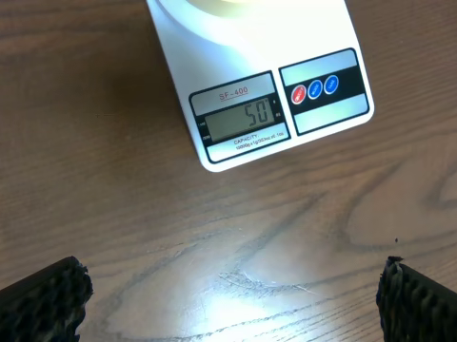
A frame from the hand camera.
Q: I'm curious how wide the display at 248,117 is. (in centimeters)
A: Approx. 2.0 centimeters.
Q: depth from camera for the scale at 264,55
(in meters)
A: Approx. 0.237 meters.
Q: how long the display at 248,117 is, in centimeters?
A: Approx. 5.1 centimeters.
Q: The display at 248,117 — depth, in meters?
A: Approx. 0.238 meters.
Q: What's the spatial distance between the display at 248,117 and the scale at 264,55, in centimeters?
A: Approx. 4.9 centimeters.
